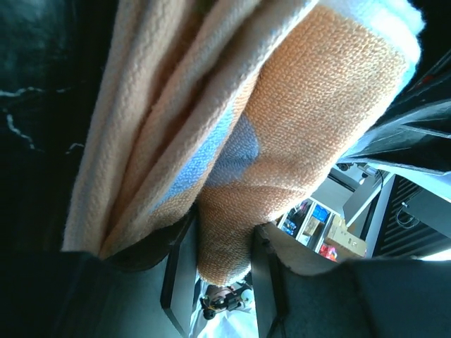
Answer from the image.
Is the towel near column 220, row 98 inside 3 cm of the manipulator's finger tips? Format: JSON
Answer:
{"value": false}
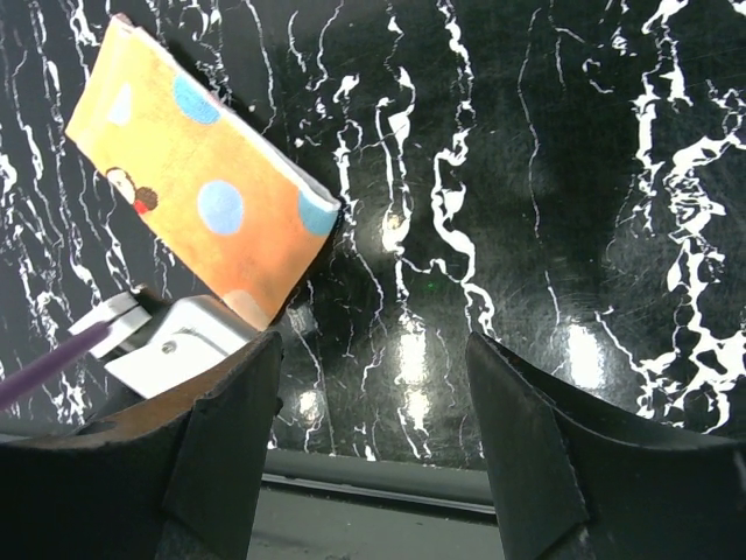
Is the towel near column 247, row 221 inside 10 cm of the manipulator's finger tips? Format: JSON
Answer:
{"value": false}
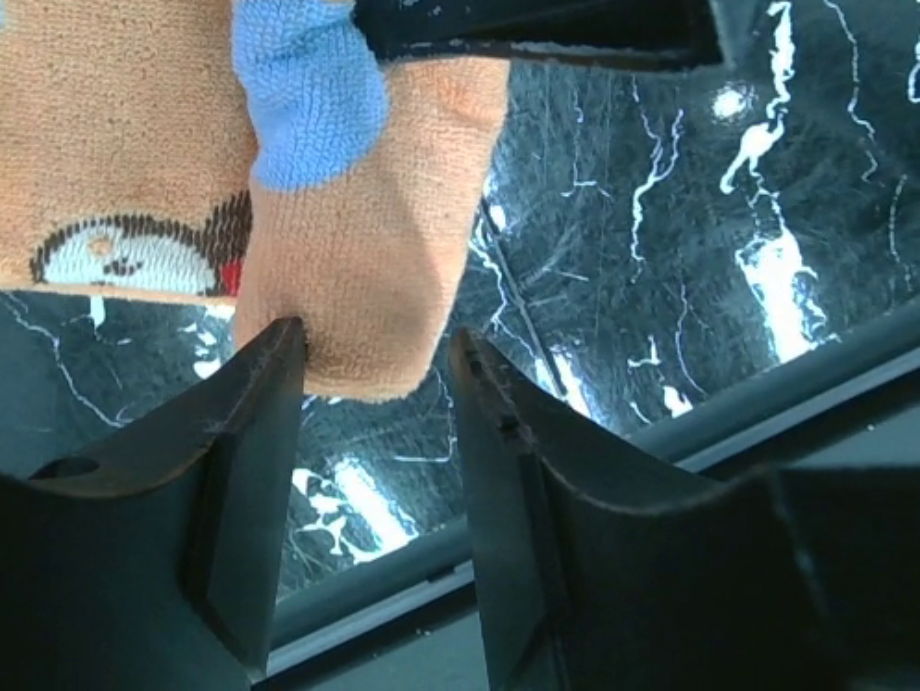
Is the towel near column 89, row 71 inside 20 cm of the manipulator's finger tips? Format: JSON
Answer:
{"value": true}
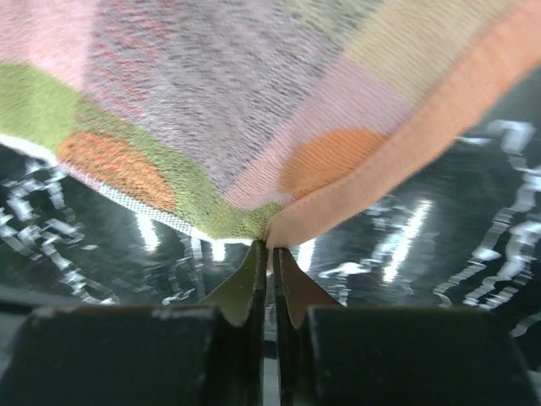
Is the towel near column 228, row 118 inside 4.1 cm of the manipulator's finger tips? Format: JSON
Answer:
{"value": false}
